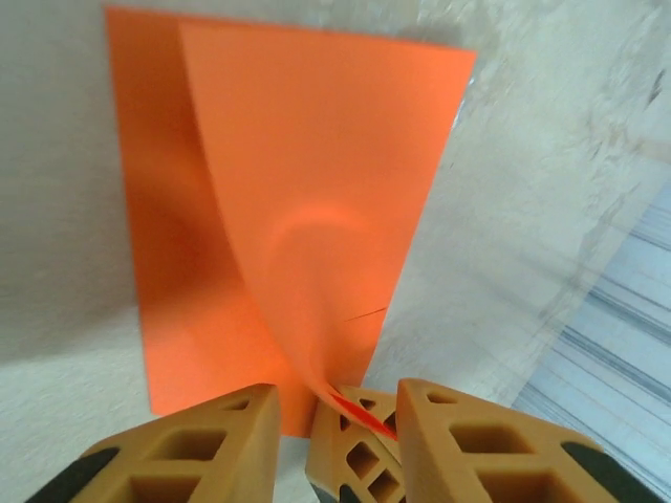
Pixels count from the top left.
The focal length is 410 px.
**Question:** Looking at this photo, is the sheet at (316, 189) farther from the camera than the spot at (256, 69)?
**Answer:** yes

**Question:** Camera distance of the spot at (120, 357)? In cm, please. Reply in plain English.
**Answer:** The distance from the camera to the spot at (120, 357) is 9.8 centimetres.

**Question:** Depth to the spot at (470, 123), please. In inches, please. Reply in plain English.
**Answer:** The distance between the lens and the spot at (470, 123) is 5.8 inches.

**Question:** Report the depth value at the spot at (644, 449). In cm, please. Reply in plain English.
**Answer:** The spot at (644, 449) is at a depth of 57.5 centimetres.

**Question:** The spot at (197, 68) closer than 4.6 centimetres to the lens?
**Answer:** no

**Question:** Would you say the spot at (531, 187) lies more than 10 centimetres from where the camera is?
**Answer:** yes

